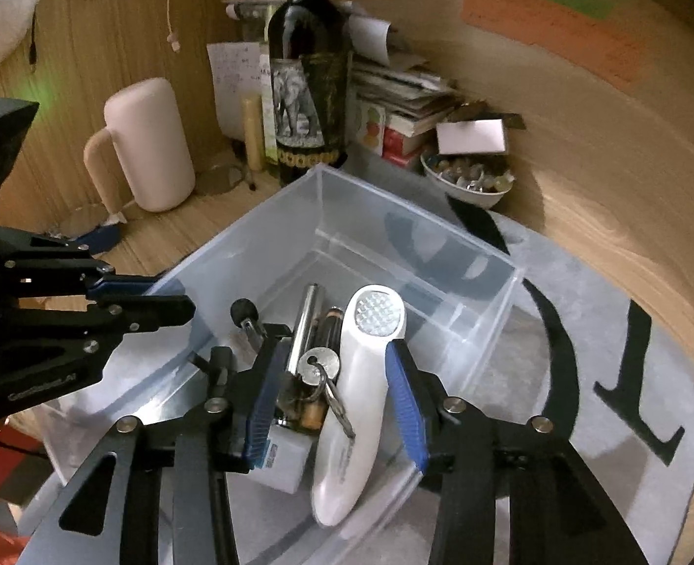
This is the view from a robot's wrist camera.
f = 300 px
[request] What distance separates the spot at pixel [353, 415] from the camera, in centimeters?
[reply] 15 centimeters
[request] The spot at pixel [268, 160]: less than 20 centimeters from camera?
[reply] no
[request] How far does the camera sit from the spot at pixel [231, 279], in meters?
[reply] 0.19 meters
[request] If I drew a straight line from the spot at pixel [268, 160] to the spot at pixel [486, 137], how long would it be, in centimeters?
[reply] 25 centimeters
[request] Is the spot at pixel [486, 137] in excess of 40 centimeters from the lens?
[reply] no
